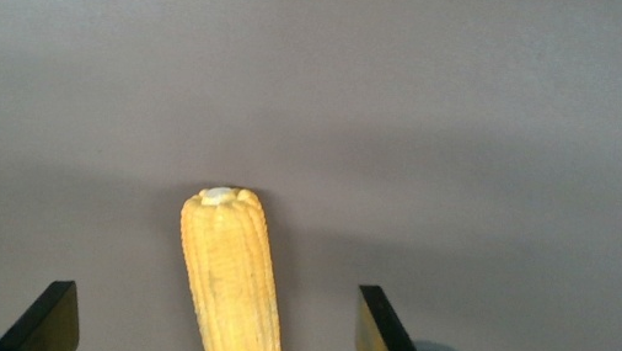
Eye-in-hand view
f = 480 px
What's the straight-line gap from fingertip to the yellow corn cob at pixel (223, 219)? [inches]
4.2 in
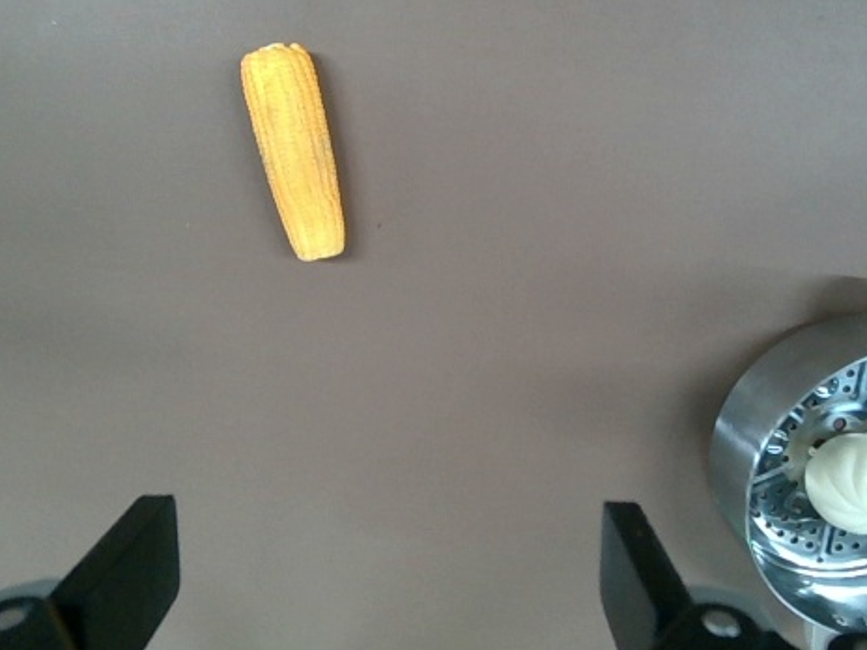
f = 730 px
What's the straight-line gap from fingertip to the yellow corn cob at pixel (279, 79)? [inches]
15.2 in
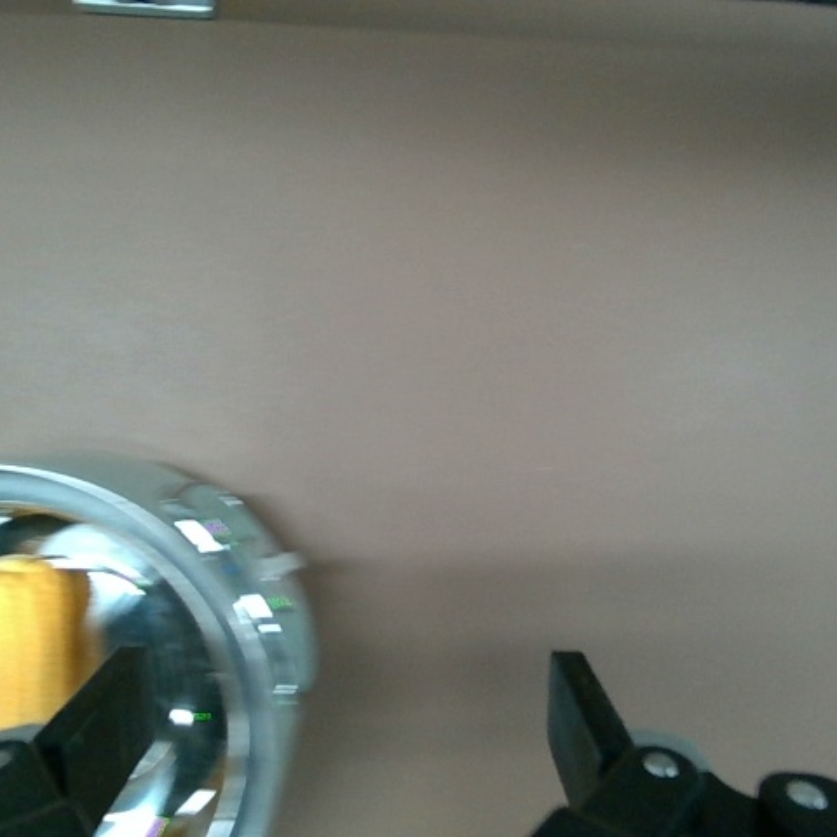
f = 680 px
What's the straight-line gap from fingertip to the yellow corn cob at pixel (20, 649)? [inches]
8.1 in
